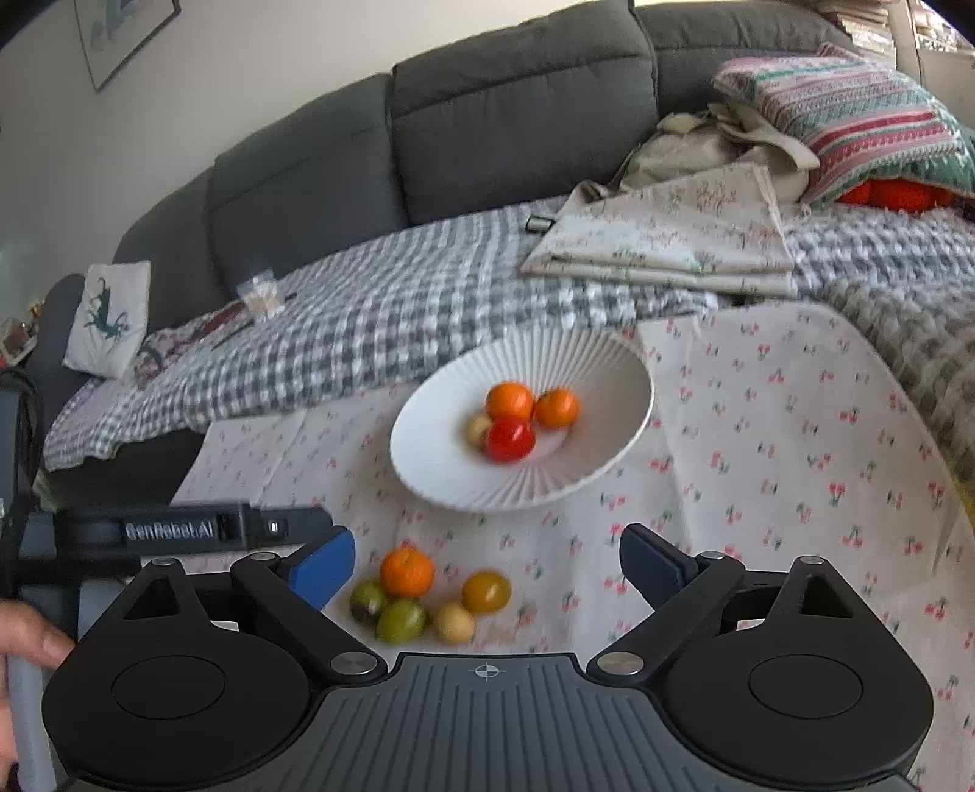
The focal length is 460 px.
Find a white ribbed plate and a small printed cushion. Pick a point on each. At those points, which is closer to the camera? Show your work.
White ribbed plate: at (597, 364), depth ~ 38.3 cm
Small printed cushion: at (106, 336), depth ~ 102.0 cm
Depths: 38.3 < 102.0
Closer: white ribbed plate
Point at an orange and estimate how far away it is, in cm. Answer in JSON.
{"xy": [407, 570], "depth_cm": 28.4}
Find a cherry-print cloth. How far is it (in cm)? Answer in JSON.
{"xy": [783, 443], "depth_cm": 27.8}
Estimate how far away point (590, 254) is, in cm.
46.1
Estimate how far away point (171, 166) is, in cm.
108.9
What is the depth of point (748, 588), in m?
0.07
